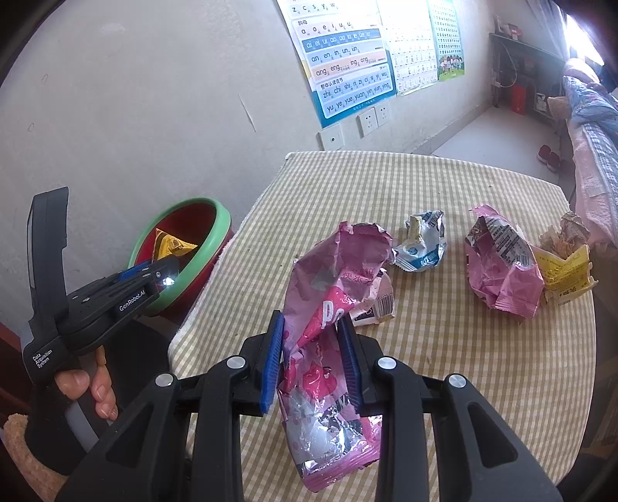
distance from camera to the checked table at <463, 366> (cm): 16.9
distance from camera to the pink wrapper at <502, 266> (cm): 18.3
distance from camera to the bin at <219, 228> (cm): 33.7
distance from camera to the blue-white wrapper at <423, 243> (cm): 21.9
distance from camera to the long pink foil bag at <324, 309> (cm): 10.6
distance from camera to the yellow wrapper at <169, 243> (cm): 21.1
